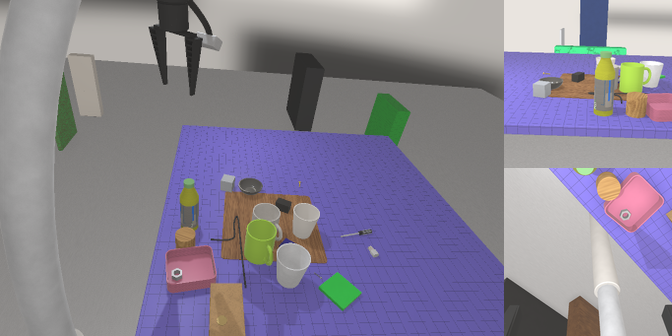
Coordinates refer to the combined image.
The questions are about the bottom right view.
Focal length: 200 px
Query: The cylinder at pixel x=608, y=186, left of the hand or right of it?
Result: Right.
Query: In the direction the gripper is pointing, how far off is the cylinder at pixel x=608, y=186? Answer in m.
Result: About 0.383m.
